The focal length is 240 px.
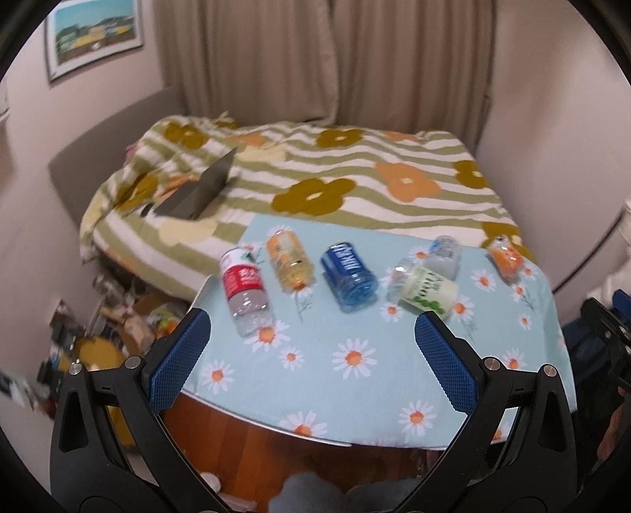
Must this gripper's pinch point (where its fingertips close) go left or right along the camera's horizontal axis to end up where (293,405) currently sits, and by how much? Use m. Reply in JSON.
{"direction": "left", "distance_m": 0.028}

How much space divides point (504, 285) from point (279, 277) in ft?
1.489

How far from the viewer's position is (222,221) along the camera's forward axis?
2.704 ft

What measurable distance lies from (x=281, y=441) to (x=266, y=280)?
0.829m

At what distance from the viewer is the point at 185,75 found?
1.252 metres

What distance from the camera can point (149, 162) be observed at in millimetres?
925

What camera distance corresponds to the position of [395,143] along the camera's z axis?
122.5cm

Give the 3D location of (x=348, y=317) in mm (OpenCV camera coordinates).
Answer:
(54, 120, 368)

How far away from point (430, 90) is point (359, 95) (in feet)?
1.576

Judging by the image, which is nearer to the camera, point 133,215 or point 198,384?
point 198,384

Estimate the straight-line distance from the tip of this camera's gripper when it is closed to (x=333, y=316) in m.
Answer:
0.256

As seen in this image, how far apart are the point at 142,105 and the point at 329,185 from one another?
134.8 centimetres

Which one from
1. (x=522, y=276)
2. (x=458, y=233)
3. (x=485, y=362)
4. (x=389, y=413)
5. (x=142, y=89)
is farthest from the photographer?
(x=142, y=89)

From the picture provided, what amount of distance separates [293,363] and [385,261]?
25.1 cm

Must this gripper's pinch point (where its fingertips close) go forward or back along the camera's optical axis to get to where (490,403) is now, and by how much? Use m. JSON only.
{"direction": "back", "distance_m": 0.084}

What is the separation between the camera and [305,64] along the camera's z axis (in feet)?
3.876

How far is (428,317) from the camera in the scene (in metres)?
0.100

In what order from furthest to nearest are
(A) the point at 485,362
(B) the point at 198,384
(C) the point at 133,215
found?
(C) the point at 133,215 → (B) the point at 198,384 → (A) the point at 485,362

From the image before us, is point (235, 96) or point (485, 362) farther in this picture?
point (235, 96)

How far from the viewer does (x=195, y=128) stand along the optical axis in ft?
3.867

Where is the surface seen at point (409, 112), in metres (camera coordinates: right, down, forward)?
(0.625, -0.851, 1.354)

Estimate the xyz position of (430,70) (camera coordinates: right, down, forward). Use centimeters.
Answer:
(73.1, -108.2, 112.3)

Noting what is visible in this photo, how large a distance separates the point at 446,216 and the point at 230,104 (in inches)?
63.45

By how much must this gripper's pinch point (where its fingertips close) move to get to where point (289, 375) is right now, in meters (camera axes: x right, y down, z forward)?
(-0.035, 0.153, 0.173)

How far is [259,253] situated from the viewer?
46.3cm

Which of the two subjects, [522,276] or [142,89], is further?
[142,89]

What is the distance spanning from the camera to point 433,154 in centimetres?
114.6
